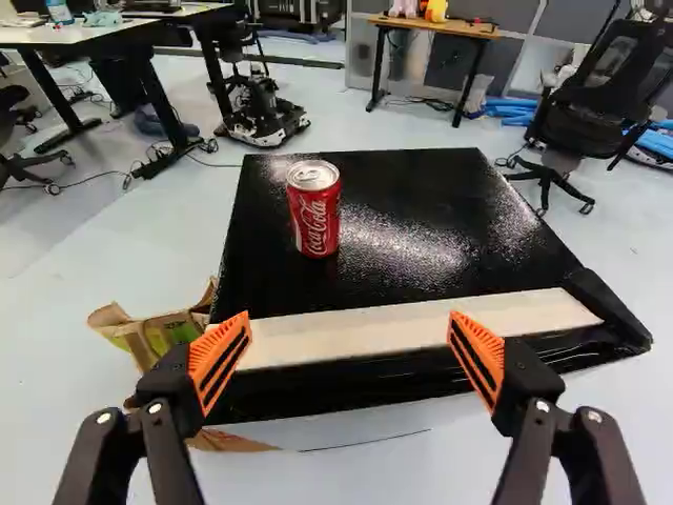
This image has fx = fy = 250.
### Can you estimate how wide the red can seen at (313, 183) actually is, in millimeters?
Around 54mm across.

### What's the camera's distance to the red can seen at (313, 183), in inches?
Looks like 10.3in.

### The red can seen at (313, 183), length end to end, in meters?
I'd put the red can seen at (313, 183) at 0.114m.

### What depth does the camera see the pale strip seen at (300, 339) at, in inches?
Close to 10.0in.

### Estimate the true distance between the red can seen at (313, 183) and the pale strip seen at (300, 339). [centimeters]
Straight line: 16.0cm.

